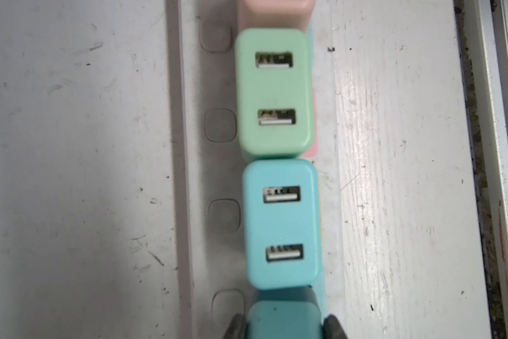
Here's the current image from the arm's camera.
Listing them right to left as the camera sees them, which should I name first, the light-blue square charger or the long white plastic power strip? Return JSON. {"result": "the light-blue square charger"}
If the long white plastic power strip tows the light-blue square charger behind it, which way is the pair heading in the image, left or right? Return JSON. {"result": "left"}
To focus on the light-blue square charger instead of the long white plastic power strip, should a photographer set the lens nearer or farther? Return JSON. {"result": "nearer"}
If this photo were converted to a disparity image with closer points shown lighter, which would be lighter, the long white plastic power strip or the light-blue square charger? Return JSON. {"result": "the light-blue square charger"}
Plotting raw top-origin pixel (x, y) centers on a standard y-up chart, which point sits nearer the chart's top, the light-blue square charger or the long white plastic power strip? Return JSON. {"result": "the light-blue square charger"}
